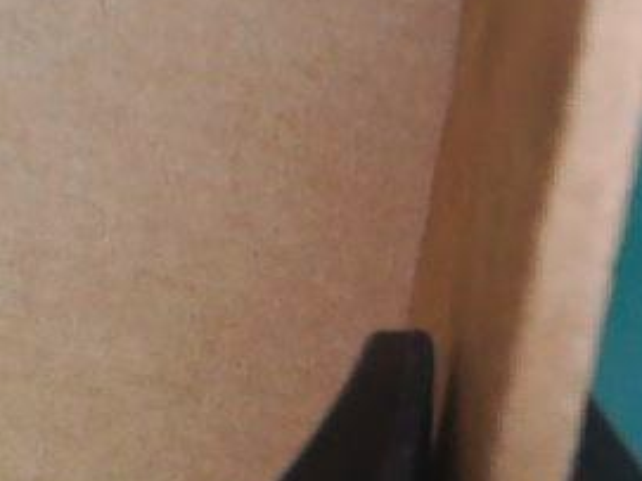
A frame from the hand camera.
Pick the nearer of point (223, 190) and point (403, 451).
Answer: point (403, 451)
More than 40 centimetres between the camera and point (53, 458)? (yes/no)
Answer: no
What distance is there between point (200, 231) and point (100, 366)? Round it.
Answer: 3 centimetres
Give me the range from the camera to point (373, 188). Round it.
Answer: 17 centimetres
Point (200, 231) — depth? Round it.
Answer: 18 centimetres
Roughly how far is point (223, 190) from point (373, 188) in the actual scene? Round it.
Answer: 2 centimetres
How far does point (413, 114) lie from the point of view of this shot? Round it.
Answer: 17 centimetres
